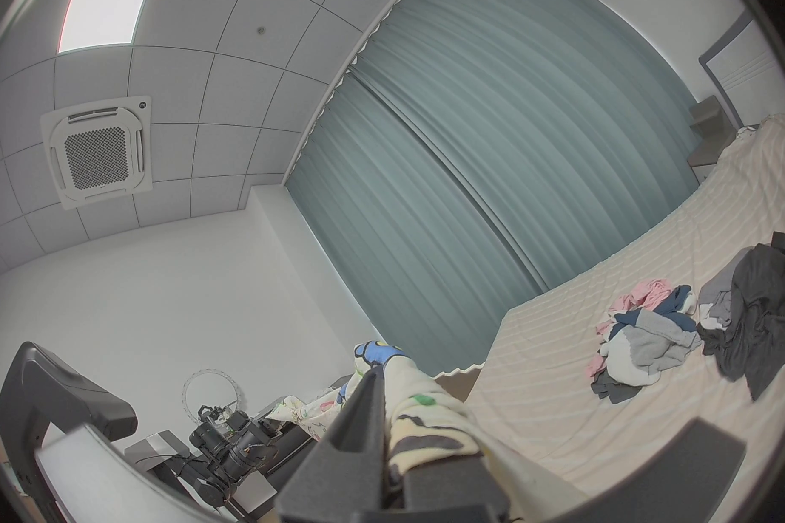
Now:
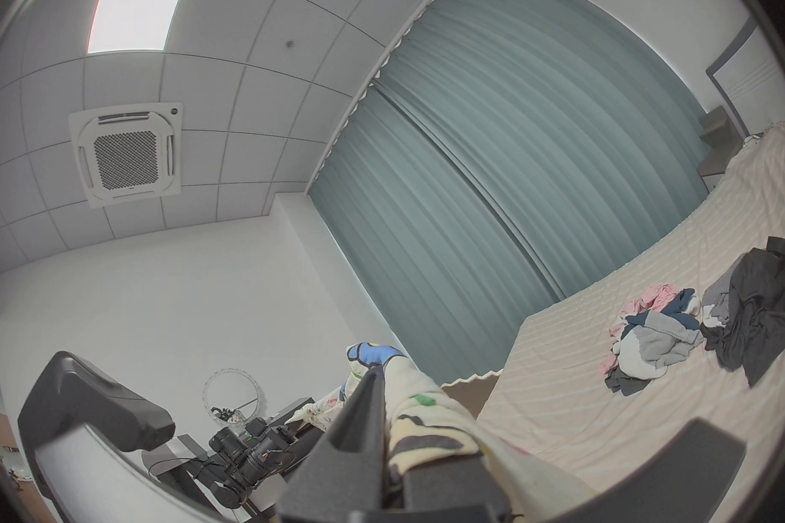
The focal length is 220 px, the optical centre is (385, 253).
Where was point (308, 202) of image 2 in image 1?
[285, 194]
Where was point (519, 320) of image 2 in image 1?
[502, 313]
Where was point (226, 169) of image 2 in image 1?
[198, 162]
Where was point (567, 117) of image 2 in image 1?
[551, 102]
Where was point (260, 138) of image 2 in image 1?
[232, 129]
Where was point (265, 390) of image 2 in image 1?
[244, 390]
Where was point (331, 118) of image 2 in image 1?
[307, 107]
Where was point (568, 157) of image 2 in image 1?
[552, 145]
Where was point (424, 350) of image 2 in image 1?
[406, 345]
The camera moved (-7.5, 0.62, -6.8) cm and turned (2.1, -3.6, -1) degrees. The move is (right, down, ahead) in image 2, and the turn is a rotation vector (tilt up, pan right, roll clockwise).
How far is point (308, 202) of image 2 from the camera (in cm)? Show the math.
Match in image 1: (285, 194)
Lens distortion: small
With the camera's turn undone = (285, 194) rotated by (-2.1, 3.6, 1) degrees = (303, 202)
Disparity in x = 303 - 308 = -5 px, too small to triangulate
Depth by eye ≈ 277.6 cm
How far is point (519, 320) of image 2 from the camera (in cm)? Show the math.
Match in image 1: (502, 313)
Lens distortion: too large to triangulate
Depth by eye ≈ 151.2 cm
